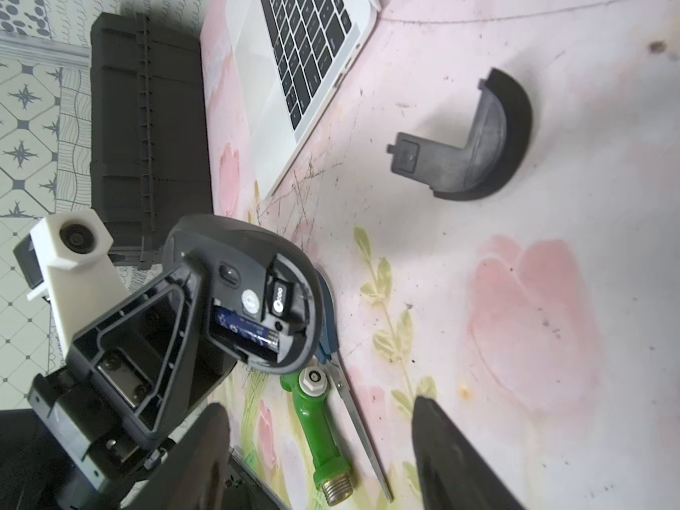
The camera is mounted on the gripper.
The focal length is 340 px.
1. Please say if the slim silver laptop is on the left or right of the tool.
left
2. In the wrist image, what vertical offset does the slim silver laptop have from the end effector's pointing axis (centimetres)?
up by 11.8 centimetres
3. Estimate the camera's range to the slim silver laptop. I need it in centimetres.
28.9 centimetres
